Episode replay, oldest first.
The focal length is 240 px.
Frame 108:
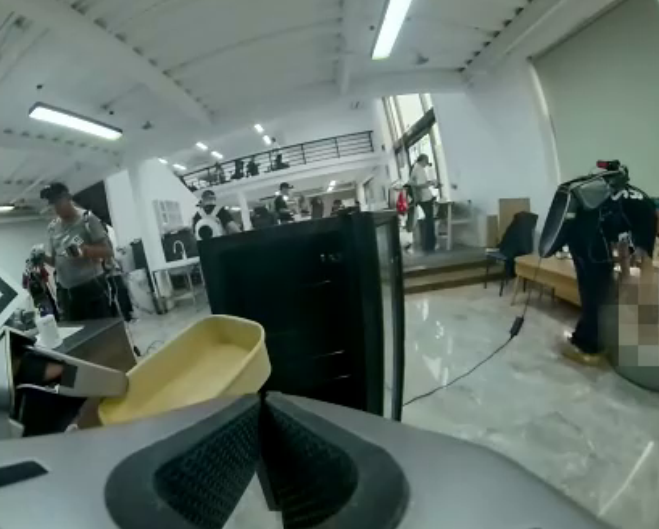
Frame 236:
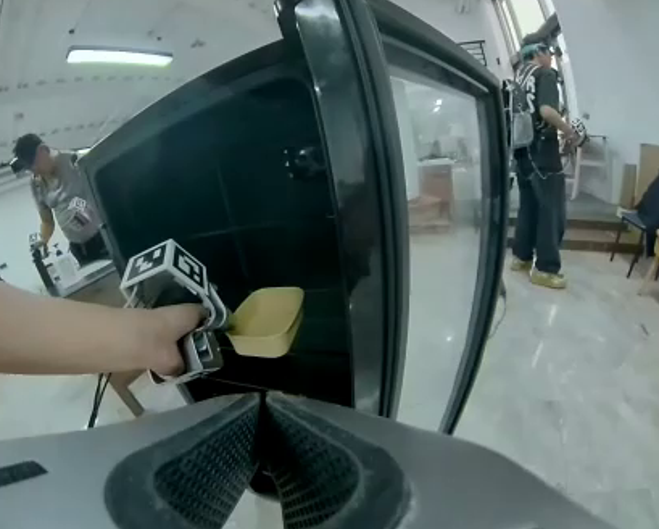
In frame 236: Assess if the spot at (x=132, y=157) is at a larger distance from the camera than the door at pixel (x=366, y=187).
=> Yes
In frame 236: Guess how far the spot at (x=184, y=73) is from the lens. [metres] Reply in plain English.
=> The distance from the camera to the spot at (x=184, y=73) comes out to 2.707 meters.
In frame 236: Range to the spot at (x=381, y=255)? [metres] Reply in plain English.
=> The camera is separated from the spot at (x=381, y=255) by 0.166 meters.
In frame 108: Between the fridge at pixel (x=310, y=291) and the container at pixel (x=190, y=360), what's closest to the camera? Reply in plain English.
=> Between the fridge at pixel (x=310, y=291) and the container at pixel (x=190, y=360), the one closer to the camera is the container.
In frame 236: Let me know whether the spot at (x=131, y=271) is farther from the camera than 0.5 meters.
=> No
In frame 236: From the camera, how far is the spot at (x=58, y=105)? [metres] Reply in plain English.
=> Looking through the camera, the spot at (x=58, y=105) is about 1.653 meters away.
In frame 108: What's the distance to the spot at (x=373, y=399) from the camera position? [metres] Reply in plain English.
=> The spot at (x=373, y=399) lies at roughly 0.612 meters from the camera.
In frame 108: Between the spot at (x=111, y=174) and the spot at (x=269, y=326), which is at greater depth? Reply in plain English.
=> Of the pair the spot at (x=111, y=174) and the spot at (x=269, y=326), the one farther out is the spot at (x=111, y=174).
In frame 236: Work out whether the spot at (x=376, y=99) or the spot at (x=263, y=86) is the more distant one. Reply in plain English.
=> Of the spot at (x=376, y=99) and the spot at (x=263, y=86), the one with the larger depth is the spot at (x=263, y=86).
